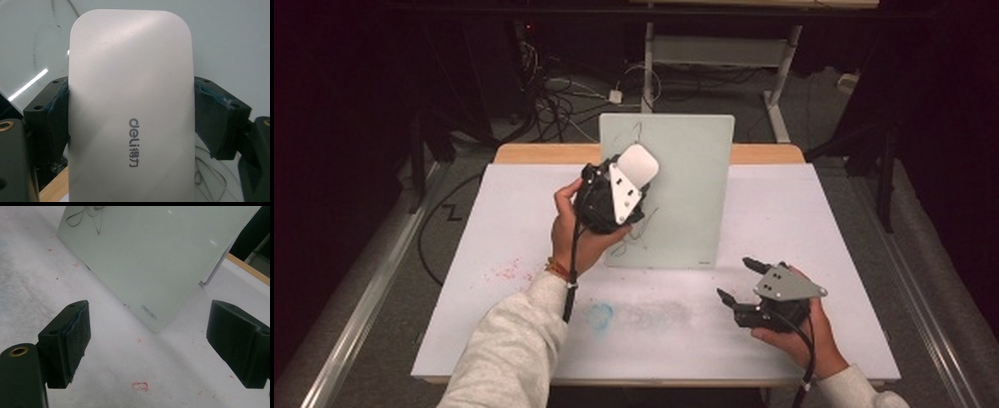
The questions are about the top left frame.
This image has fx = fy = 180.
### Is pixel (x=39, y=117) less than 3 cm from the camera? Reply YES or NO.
NO.

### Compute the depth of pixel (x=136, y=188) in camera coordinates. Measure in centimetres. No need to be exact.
10

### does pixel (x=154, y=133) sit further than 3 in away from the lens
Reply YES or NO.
YES.

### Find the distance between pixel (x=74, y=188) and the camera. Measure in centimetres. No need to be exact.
9

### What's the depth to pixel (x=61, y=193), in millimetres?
375

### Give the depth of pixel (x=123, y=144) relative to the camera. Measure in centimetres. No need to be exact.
10

